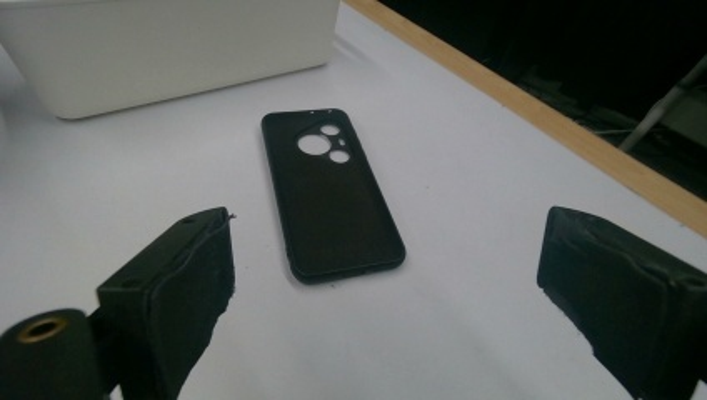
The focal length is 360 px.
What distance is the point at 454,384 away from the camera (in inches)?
7.86

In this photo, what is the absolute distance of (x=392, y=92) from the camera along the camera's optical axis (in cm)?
39.3

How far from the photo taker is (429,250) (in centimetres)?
25.8

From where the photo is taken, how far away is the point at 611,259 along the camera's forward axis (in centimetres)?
7.3

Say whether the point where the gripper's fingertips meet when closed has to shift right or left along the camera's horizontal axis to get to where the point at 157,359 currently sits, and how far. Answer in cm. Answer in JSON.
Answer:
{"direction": "left", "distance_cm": 4.2}

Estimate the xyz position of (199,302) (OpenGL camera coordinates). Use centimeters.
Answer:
(-3.2, -2.1, -7.5)

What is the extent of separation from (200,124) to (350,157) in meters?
0.133

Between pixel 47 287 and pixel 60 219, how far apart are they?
5.0 centimetres

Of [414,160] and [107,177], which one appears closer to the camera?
[107,177]

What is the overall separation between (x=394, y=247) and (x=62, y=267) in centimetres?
20.3

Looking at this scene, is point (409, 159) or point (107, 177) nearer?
point (107, 177)

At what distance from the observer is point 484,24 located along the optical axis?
4.727 feet

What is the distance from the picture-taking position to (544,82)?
6.623 ft

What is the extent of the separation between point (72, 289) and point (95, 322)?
0.187 meters

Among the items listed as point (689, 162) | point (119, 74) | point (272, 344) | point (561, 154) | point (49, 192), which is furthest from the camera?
point (689, 162)

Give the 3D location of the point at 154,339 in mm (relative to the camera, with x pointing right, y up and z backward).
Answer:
(-33, -23, -60)

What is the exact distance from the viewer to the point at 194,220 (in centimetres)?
8.6

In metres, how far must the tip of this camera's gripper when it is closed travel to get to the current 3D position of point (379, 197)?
0.167

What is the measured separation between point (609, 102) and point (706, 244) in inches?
74.49

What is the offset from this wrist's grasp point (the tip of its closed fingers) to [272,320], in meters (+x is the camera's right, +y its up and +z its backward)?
(-0.055, -0.063, -0.096)

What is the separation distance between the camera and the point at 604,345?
0.074 metres

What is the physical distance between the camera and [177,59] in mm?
300

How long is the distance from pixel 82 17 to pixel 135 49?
0.038 metres

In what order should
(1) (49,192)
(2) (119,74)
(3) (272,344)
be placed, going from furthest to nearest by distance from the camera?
(2) (119,74)
(1) (49,192)
(3) (272,344)

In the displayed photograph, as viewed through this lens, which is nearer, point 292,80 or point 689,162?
point 292,80

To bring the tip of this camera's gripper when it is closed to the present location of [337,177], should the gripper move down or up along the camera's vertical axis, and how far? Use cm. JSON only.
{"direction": "up", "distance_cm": 2.4}

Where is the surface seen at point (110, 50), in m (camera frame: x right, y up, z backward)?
(-0.178, 0.110, -0.265)
